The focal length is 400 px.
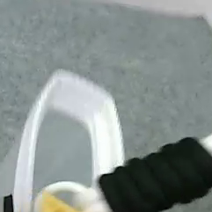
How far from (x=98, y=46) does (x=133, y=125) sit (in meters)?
0.14

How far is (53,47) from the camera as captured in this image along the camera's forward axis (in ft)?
1.80

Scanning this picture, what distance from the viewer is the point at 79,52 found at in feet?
1.89

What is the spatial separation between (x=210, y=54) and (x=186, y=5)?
22.6 centimetres

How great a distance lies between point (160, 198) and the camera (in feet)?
0.57

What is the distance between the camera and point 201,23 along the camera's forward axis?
0.85 m

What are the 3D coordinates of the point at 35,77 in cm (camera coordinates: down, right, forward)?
(-3.5, -8.6, 49.2)

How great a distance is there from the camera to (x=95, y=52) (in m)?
0.59

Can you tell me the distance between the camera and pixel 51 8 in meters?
0.61

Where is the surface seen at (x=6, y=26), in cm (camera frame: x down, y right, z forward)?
(-10.5, -13.0, 52.6)

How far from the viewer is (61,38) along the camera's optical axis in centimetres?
57.4

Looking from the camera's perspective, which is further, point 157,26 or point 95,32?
point 157,26

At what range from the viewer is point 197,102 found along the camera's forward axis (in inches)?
25.72

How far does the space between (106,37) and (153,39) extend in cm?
10.6

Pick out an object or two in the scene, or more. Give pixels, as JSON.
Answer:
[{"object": "pouch", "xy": [69, 124]}, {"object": "black knot", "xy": [162, 181]}]

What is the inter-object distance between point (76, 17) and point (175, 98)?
0.19 meters
